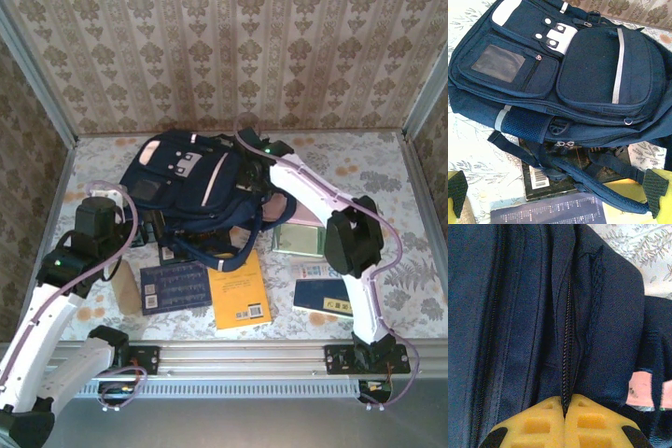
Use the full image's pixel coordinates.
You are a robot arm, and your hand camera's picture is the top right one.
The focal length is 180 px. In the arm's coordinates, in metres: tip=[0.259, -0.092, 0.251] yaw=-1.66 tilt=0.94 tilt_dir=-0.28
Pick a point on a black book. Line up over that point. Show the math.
Black book: at (560, 188)
Where the gripper would land: (518, 196)
Gap right in the image ≈ 0.068 m
Gap up in the image ≈ 0.011 m
Image right, in the arm's axes = (cos(yaw), sin(yaw)) = (cos(-1.66), sin(-1.66)) = (-0.089, -0.996)
Image up, in the arm's axes = (-sin(yaw), cos(yaw)) = (0.996, -0.089)
Move = gap right × image right + gap up × image up = 0.068 × (-0.089, -0.996) + 0.011 × (0.996, -0.089) = (0.005, -0.069) m
New position = tip + move = (0.259, -0.092) + (0.005, -0.069) = (0.264, -0.161) m
Distance to move = √(0.005² + (-0.069)²) = 0.069 m
Lined up before moving (within 0.02 m)? 0.069 ≥ 0.02, so no
